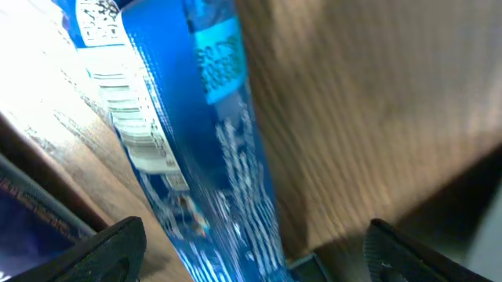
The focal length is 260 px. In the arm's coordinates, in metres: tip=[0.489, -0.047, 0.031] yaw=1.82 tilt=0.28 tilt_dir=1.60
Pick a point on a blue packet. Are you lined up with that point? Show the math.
Blue packet: at (161, 48)
Going straight down, the gripper lands at: (249, 229)
Gap right in the picture ≈ -0.021 m
Gap up in the picture ≈ 0.066 m
Picture right, in the arm's axes = (cos(yaw), sin(yaw)) = (cos(1.82), sin(1.82)) = (-0.247, 0.969)
Picture up, in the arm's axes = (-sin(yaw), cos(yaw)) = (-0.969, -0.247)
Move = gap right · picture right + gap up · picture up = -0.021 · (-0.247, 0.969) + 0.066 · (-0.969, -0.247) = (-0.059, -0.037) m
Target = tip + move = (0.489, -0.047) + (-0.059, -0.037) = (0.430, -0.084) m
Distance to move = √((-0.059)² + (-0.037)²) = 0.070 m
Lined up (within 0.02 m)? 0.070 ≥ 0.02, so no
